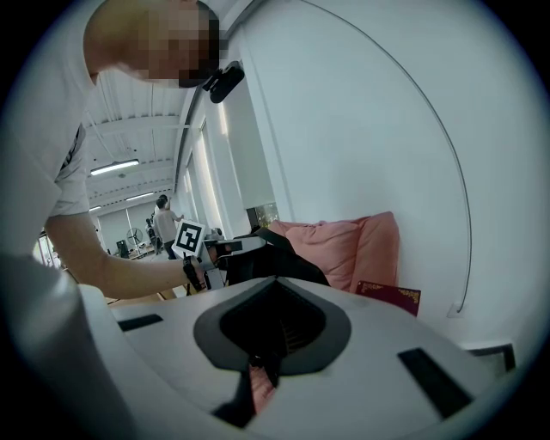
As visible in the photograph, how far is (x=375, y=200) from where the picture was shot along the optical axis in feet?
1.406

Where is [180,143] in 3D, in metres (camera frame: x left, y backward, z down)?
(2.346, -2.486, -1.737)

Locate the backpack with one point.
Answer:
[283,257]

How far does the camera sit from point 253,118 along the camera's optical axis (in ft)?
3.289

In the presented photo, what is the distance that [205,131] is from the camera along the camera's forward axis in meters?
1.861

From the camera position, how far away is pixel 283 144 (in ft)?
2.183

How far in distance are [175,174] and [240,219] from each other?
12.915 feet

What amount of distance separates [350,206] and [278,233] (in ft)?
1.356

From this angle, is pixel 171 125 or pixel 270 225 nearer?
pixel 270 225

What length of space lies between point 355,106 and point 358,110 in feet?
0.069

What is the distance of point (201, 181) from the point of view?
82.02 inches

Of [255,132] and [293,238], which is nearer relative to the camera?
[293,238]

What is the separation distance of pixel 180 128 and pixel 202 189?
134.9cm

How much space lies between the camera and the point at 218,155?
1337 millimetres

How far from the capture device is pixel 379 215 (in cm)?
41.3

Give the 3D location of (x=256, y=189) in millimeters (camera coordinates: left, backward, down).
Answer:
(202, -1233, -251)

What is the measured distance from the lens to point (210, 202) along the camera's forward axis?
215.9 centimetres

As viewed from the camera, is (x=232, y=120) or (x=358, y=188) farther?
(x=232, y=120)
